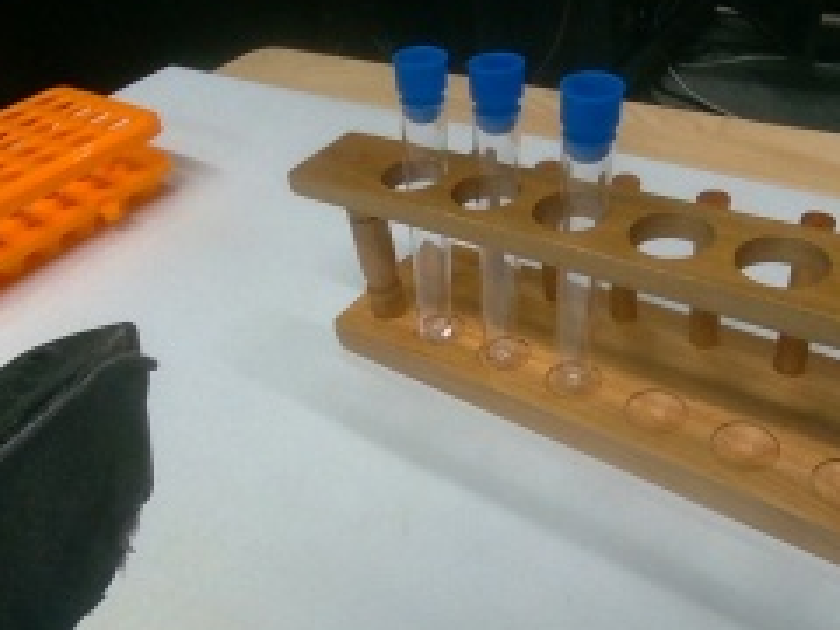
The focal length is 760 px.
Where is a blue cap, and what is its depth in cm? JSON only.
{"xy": [593, 92], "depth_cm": 19.2}
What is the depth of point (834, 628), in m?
0.20
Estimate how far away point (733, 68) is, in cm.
188.6
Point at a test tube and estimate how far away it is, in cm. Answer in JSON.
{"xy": [495, 68], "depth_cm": 22.1}
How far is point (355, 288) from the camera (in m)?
0.36
